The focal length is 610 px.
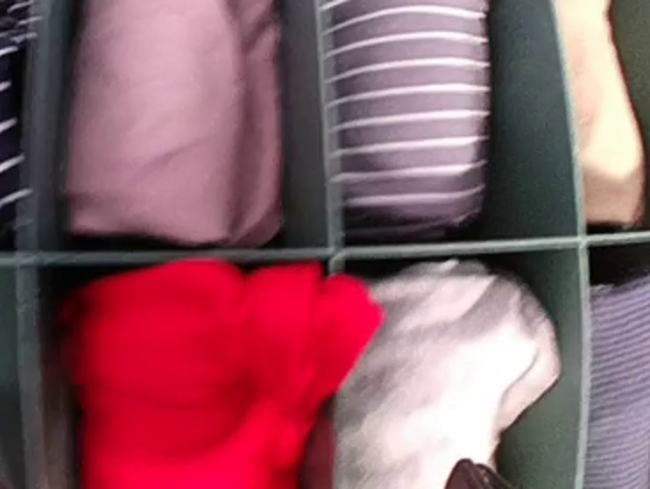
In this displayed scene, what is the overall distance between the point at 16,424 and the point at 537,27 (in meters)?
0.184

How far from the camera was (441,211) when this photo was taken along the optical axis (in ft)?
0.474

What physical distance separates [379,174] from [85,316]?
0.241ft

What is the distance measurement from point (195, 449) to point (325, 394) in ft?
0.095

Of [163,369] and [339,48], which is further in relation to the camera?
[339,48]

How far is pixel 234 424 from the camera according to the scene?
0.120 m

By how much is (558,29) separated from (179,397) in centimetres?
12.4

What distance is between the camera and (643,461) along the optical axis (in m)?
0.151

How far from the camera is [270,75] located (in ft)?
0.483

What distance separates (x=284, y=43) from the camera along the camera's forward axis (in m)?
0.145

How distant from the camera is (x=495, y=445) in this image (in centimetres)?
14.2

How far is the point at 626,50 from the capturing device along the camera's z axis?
0.179 m

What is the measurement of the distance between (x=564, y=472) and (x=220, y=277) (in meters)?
0.098

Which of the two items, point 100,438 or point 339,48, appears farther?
point 339,48

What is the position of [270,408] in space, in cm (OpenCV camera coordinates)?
(-1.0, 3.3, 12.0)

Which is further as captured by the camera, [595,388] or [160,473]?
[595,388]

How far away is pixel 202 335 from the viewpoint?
0.376ft

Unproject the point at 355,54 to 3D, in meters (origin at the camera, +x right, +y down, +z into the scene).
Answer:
(0.008, -0.046, 0.145)

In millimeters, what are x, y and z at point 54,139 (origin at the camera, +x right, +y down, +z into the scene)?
(-59, -23, 122)

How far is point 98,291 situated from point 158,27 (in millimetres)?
62

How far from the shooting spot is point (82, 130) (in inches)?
5.07
